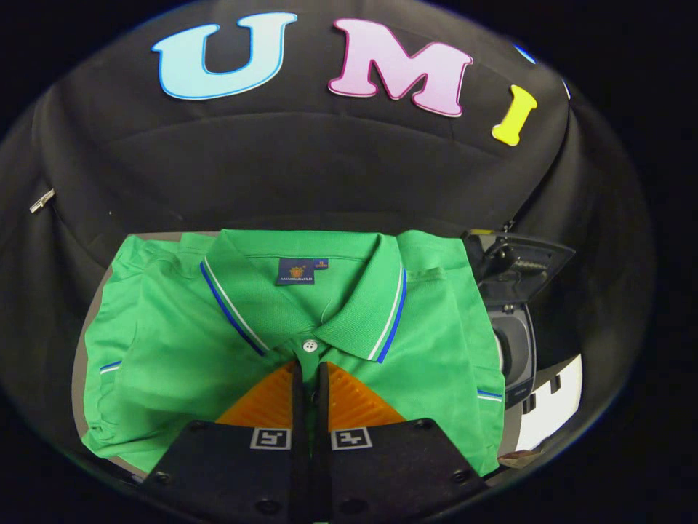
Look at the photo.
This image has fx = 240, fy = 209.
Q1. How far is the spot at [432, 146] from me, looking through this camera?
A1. 60.2 cm

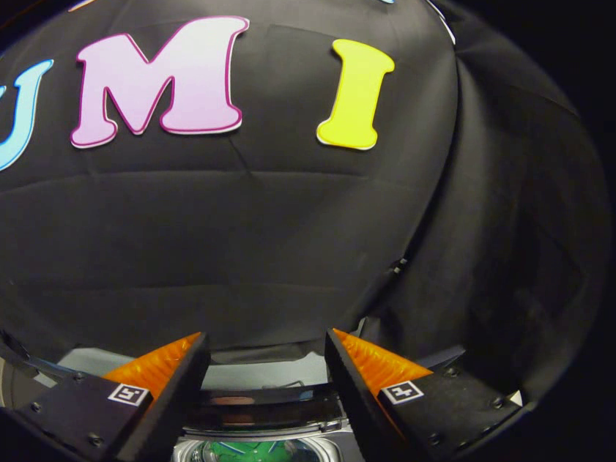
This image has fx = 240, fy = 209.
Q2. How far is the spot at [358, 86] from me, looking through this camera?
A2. 45.6 cm

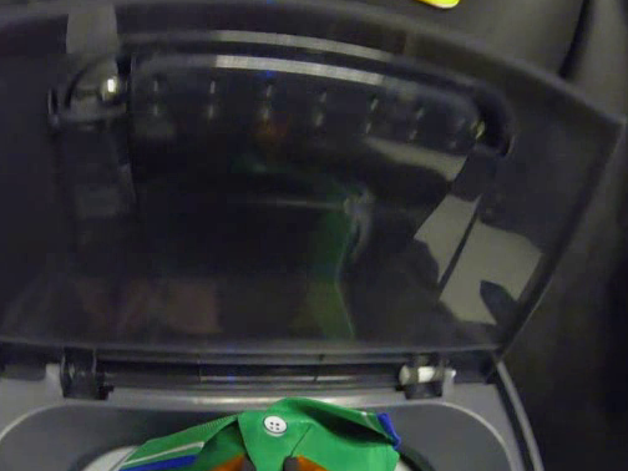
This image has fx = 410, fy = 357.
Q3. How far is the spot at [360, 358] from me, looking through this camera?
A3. 26.9 cm

